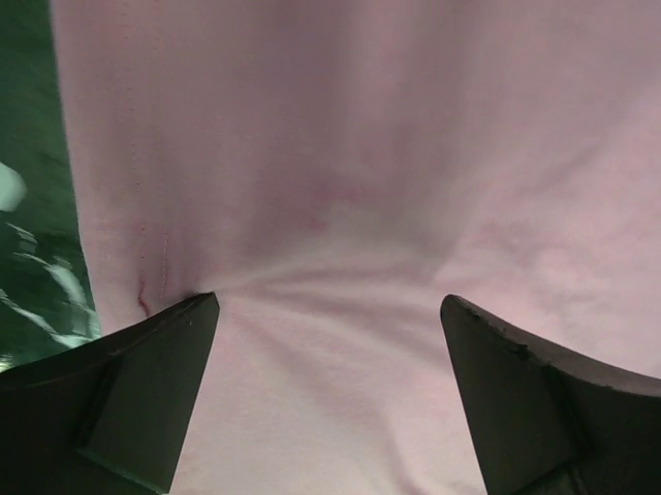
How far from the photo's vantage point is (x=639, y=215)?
0.553ft

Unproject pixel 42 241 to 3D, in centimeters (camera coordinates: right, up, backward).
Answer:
(-9.1, 0.3, -12.6)

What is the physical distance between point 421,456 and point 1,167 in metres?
0.279

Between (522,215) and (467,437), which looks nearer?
(522,215)

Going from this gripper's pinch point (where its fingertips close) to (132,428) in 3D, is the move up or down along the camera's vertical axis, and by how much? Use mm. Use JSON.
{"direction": "down", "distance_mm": 20}

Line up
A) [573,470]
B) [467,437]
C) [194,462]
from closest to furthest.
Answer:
1. [573,470]
2. [194,462]
3. [467,437]

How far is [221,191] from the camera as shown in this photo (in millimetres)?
127

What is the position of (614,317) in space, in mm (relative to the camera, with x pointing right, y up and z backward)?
(151, -35, -213)

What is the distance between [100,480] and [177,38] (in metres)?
0.101

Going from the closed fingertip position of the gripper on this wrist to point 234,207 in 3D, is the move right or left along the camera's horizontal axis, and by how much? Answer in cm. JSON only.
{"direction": "left", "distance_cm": 3.0}

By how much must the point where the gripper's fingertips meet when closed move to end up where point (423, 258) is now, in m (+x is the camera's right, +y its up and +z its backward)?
(0.039, 0.017, -0.011)

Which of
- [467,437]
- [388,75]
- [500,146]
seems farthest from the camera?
[467,437]

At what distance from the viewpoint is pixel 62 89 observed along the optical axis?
101mm

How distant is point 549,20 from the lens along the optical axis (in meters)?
0.113

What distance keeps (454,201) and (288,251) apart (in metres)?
0.063

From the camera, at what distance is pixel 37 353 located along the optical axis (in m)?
0.154

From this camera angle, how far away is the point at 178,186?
0.123 meters

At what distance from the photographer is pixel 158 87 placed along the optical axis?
0.345 ft

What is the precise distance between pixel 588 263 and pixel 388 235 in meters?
0.101

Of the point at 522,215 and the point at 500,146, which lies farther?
the point at 522,215

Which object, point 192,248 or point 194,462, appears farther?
point 194,462

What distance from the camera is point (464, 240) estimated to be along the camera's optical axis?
0.159m

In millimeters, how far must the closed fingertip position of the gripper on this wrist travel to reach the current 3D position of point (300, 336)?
35

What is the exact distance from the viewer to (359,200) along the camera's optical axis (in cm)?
13.9

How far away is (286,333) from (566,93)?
5.35 inches

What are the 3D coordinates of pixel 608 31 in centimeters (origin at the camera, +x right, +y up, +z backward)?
(8.2, 6.5, -11.8)

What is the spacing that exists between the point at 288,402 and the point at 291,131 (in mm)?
143
